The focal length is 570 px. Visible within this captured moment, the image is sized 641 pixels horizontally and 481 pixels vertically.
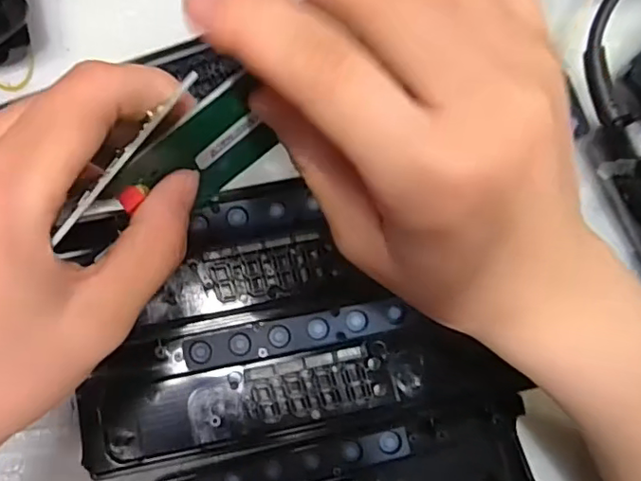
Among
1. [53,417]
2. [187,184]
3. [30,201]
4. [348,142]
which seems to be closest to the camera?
[30,201]

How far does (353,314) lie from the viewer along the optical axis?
0.318 meters

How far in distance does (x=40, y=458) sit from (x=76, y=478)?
2.2cm

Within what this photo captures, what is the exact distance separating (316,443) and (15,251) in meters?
0.217

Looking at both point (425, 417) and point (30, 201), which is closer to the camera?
point (30, 201)

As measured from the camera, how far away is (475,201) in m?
0.148

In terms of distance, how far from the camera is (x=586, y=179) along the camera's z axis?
36.4 cm

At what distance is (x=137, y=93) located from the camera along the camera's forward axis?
151 mm

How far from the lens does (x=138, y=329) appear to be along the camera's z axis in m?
0.291

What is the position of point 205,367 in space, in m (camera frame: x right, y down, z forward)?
(-0.063, 0.070, 0.296)

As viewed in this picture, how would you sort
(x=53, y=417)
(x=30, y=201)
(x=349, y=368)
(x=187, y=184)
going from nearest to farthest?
1. (x=30, y=201)
2. (x=187, y=184)
3. (x=53, y=417)
4. (x=349, y=368)

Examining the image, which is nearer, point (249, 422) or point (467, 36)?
point (467, 36)

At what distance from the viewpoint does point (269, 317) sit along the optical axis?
0.309 metres

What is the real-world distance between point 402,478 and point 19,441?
8.18 inches

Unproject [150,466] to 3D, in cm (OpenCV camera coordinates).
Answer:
(-8.9, 12.0, 27.7)

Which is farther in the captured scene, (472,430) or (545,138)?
(472,430)

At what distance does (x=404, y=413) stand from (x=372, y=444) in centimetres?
2.5

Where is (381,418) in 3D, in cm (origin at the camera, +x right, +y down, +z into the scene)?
(3.2, 9.9, 31.2)

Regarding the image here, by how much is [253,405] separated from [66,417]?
101mm

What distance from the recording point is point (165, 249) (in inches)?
6.62

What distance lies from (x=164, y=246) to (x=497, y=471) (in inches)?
9.43

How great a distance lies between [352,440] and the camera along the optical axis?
0.305 metres

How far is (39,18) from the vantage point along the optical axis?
0.316m
